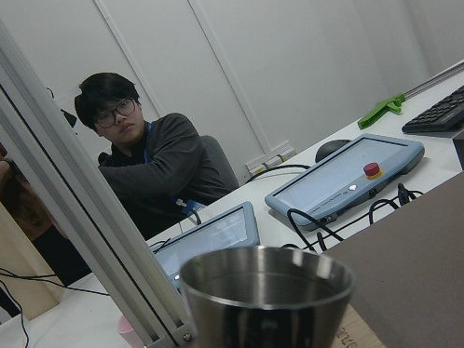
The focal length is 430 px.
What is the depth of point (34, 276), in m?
1.085
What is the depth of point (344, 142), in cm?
106.4
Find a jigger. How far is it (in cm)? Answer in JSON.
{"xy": [266, 306], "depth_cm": 12.8}
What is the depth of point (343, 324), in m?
0.402
